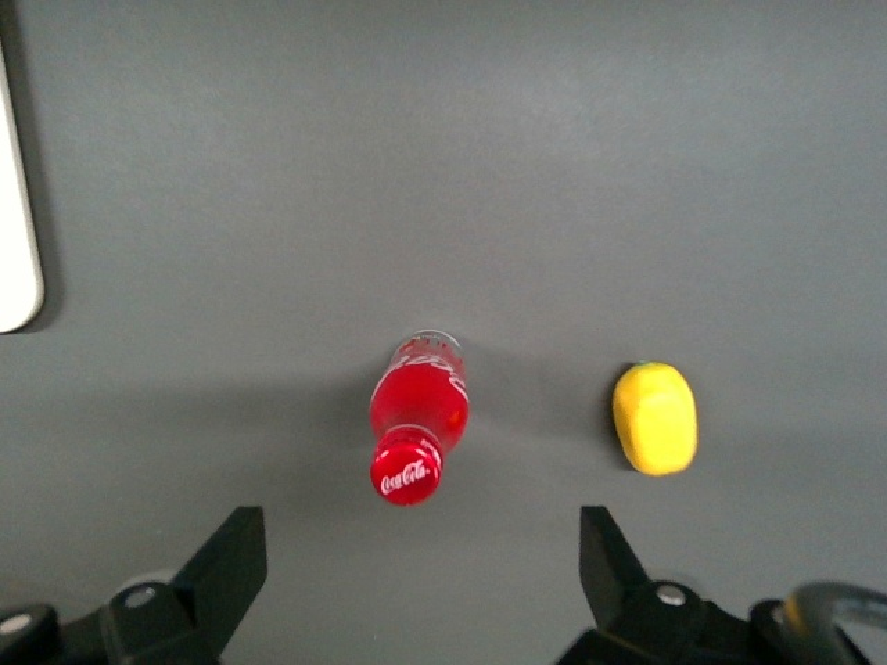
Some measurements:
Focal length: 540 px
Right now, the small red coke bottle is 105mm from the gripper tips.
